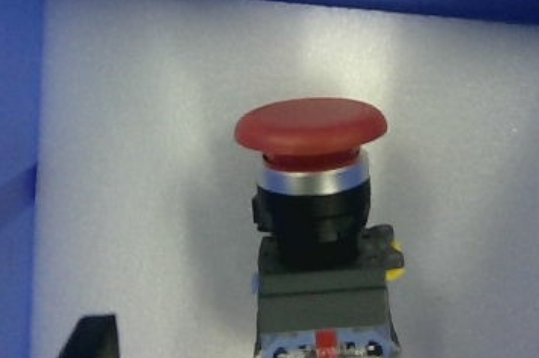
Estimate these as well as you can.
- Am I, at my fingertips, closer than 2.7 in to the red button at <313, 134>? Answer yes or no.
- Yes.
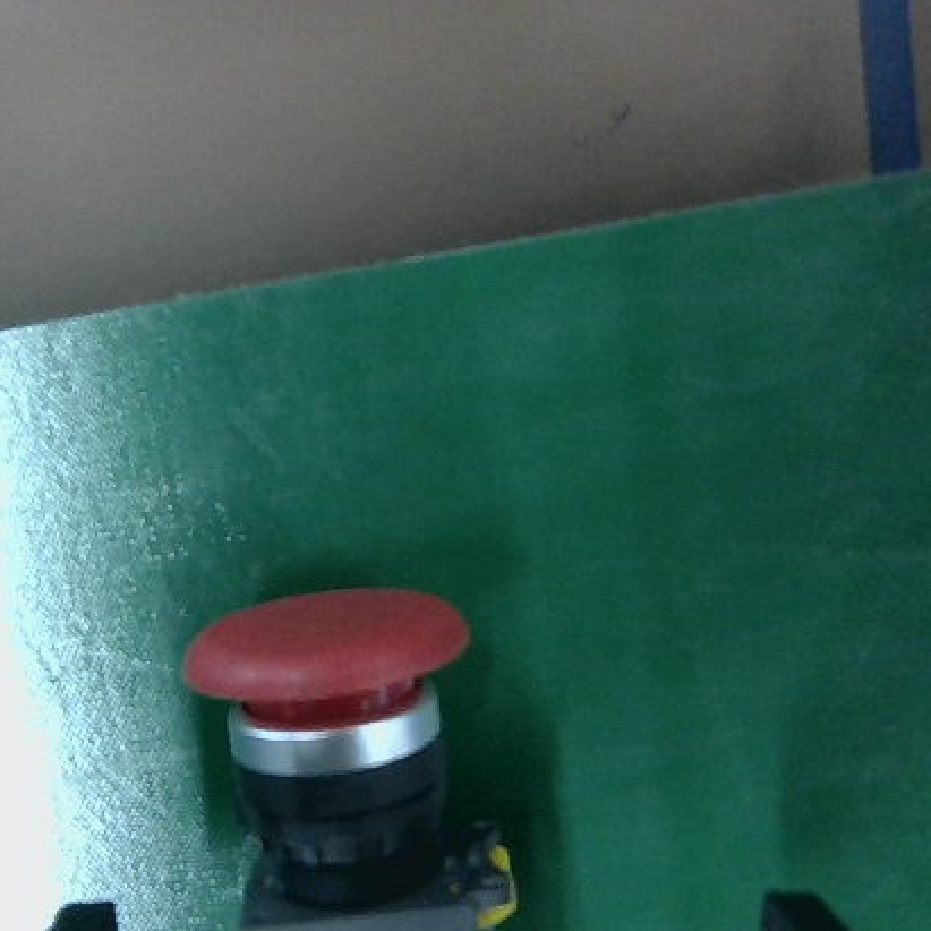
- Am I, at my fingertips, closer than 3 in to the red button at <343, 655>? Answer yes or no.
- Yes.
